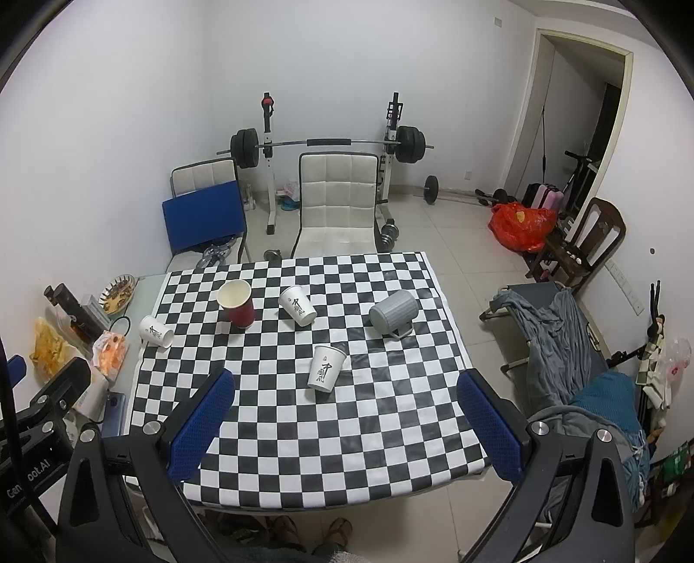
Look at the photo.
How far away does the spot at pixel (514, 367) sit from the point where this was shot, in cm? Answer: about 134.2 centimetres
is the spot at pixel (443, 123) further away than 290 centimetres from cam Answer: no
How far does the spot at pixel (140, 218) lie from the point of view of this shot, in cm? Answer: about 92.7 centimetres
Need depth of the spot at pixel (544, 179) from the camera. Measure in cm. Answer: about 246.8 centimetres
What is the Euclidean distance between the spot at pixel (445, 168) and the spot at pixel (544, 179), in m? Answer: about 1.466 metres
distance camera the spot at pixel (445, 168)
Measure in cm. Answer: about 245.5 centimetres
